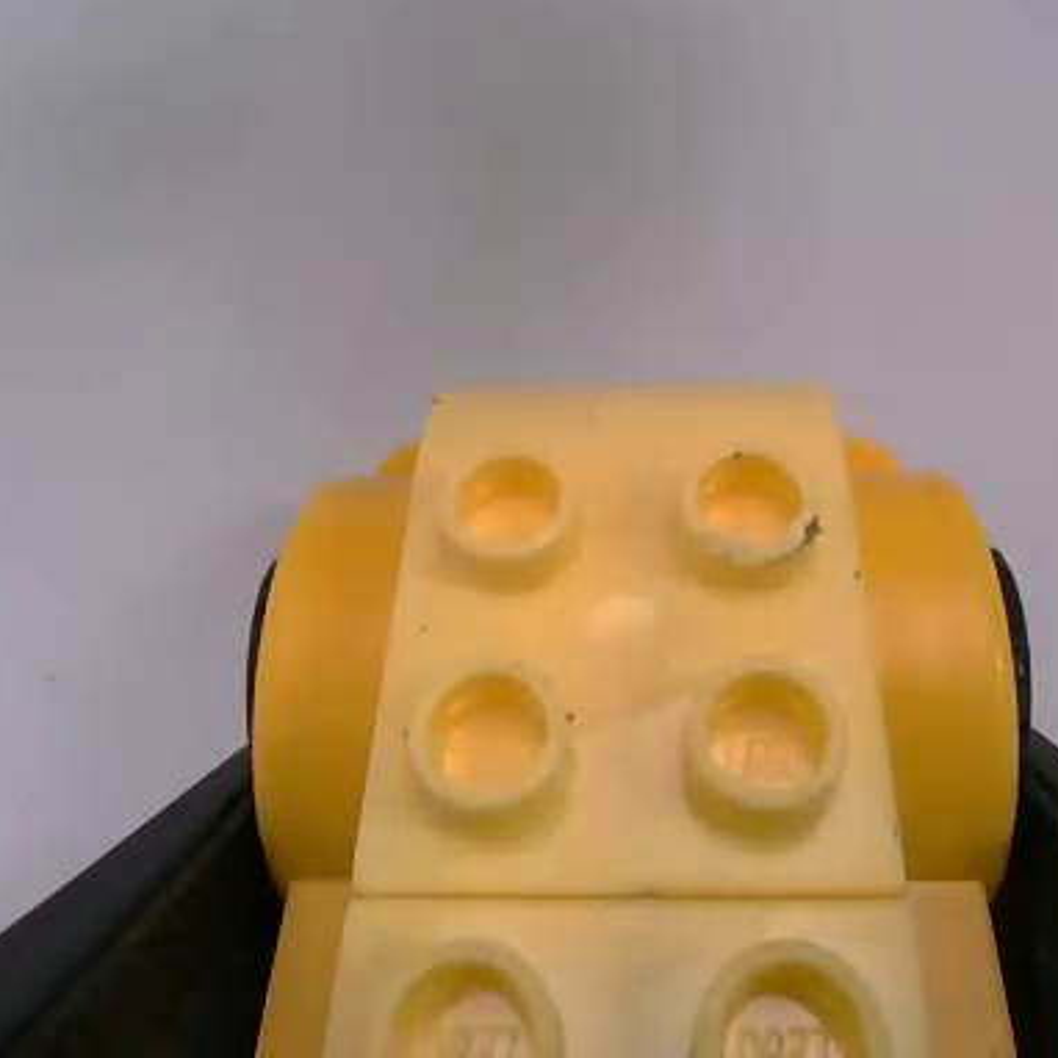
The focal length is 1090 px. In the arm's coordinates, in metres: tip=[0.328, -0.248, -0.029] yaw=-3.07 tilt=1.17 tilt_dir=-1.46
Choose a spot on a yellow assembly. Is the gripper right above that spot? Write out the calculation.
Yellow assembly: at (624, 699)
Going straight down, the gripper lands at: (638, 796)
Offset right in the image ≈ 0.001 m
Offset up in the image ≈ -0.007 m, ignoring height (the point only appears above the landing spot because of the viewpoint)
Image right, in the arm's axes = (cos(yaw), sin(yaw)) = (cos(-3.07), sin(-3.07)) = (-0.997, -0.072)
Image up, in the arm's axes = (-sin(yaw), cos(yaw)) = (0.072, -0.997)
Move = offset right × image right + offset up × image up = 0.001 × (-0.997, -0.072) + (-0.007) × (0.072, -0.997) = (-0.002, 0.007) m
New position = tip + move = (0.328, -0.248) + (-0.002, 0.007) = (0.326, -0.241) m
Distance to move = √((-0.002)² + 0.007²) = 0.007 m
Lined up (within 0.02 m)? 0.007 < 0.02, so yes
